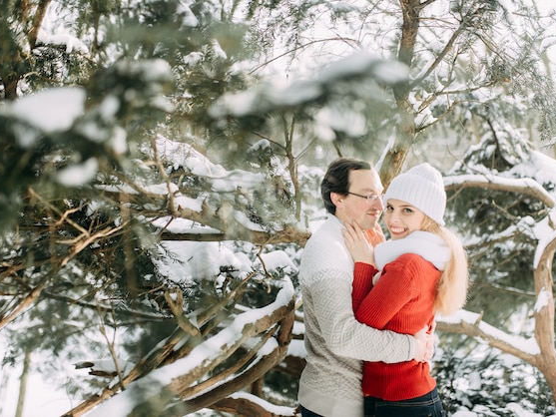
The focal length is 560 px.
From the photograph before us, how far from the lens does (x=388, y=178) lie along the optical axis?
3.42m

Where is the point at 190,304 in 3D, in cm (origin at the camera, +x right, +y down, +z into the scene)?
(-46, 50, 289)

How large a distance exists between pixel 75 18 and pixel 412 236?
4.93ft

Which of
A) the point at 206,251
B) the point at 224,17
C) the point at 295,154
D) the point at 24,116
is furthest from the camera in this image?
the point at 206,251

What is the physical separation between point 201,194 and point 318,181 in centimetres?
287

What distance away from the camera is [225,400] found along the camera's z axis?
3.82m

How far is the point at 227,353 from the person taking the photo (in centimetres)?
233

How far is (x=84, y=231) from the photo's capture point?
1.71 metres

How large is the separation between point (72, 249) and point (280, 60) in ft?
4.55

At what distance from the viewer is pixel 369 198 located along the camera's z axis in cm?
232

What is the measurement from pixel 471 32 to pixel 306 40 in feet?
2.67

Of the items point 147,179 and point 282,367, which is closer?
point 147,179

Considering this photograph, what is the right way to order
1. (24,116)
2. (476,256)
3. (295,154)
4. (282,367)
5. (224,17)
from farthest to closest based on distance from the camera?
(476,256) > (282,367) > (295,154) > (224,17) > (24,116)

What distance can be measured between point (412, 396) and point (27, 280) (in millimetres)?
1632

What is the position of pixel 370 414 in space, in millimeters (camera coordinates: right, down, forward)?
(341, 757, 2038)

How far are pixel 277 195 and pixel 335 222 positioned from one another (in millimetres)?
357

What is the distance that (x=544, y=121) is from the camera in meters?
3.08

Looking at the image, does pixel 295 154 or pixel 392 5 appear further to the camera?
pixel 392 5

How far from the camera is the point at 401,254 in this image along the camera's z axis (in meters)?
2.01

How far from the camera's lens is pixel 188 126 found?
1.43 m

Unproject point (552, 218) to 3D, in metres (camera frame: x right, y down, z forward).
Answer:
(2.42, 0.09, 4.87)

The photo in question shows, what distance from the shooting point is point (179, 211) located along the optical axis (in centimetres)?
226

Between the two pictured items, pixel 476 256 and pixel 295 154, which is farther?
pixel 476 256
